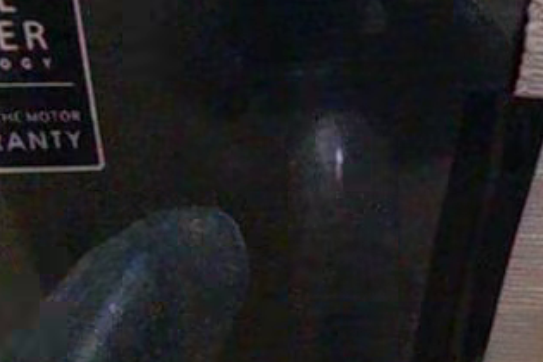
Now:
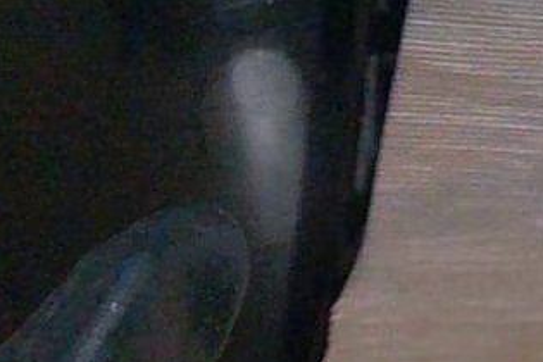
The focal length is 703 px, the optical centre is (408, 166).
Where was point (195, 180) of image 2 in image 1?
[320, 301]
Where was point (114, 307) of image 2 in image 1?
on the gripper
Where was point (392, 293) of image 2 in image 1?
out of view
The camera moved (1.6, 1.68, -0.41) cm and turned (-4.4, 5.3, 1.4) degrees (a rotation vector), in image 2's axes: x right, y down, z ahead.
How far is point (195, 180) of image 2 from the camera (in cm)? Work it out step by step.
In image 1: (320, 301)
Lens distortion: small
Without the rotation = (320, 301) rotated by (4.4, -5.3, -1.4) degrees = (257, 250)
Shift in y = 250 - 180 = 70 px
Pixels from centre = 250 - 166 = 84 px
Depth = (focal length × move down - pixels from centre × move ahead) / shift = (703 × 1.68 - 84 × (-0.41)) / 70 = (1181.04 - (-34.44)) / 70 = 1215.48 / 70 = 17.4 cm
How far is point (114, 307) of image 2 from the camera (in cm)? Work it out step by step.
In image 1: it moves with the camera, so can't triangulate
Estimated depth ≈ 6.7 cm
